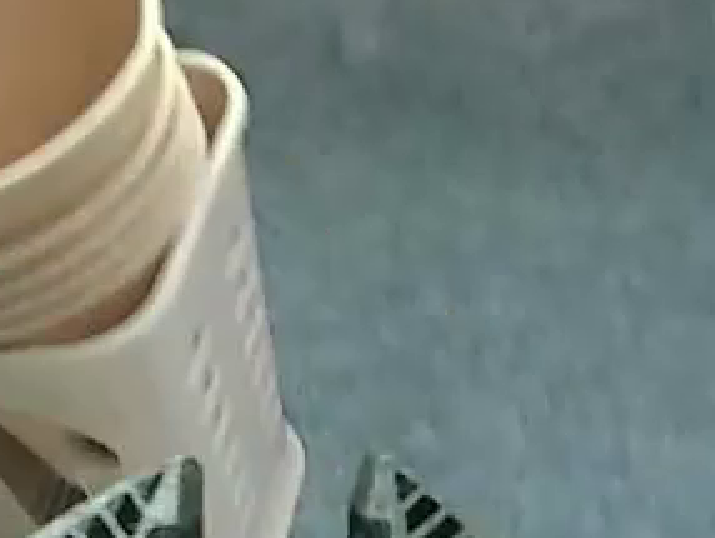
Input: Please report the distance between the lens and the basket near x=211, y=354. I need it in inches. No need to be exact. Reply in plain English.
Output: That's 9 inches.
Input: closest to cam between point x=406, y=163 and point x=221, y=521? Reply in plain English.
Output: The nearer one is point x=221, y=521.
Input: Point x=313, y=123 and point x=196, y=171: which is further from the camera? Reply in plain English.
Output: Point x=313, y=123 is the farther one.
Input: How far from the camera would you say point x=598, y=279 is in inches? No need to be exact. Reply in plain English.
Output: It's roughly 15 inches from the lens.
Input: At what distance from the camera does point x=401, y=251 appear in inches? No need to be exact. Reply in plain English.
Output: Its depth is about 15 inches.
